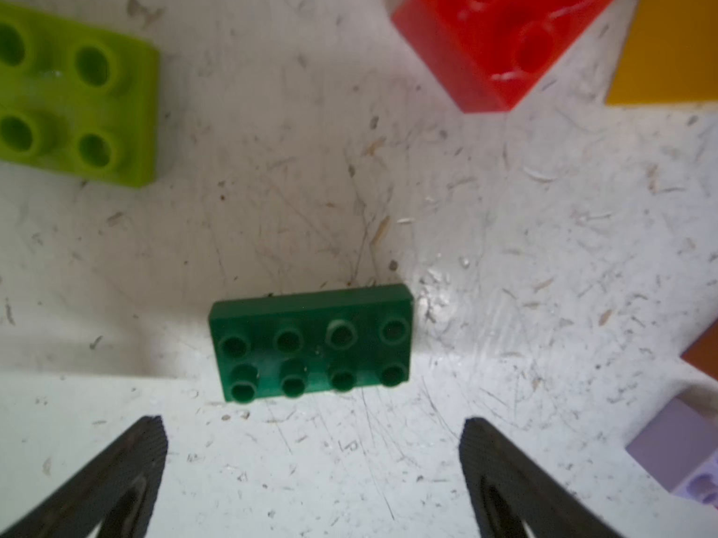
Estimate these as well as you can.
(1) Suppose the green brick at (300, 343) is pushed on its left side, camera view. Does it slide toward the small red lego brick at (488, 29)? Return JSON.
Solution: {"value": "yes"}
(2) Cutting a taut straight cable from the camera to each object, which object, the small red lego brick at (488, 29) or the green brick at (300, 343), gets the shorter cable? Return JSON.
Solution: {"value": "the small red lego brick"}
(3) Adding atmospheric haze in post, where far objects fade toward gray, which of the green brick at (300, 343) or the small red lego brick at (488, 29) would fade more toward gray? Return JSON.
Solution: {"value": "the green brick"}
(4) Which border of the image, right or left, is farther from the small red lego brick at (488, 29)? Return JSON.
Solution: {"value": "left"}
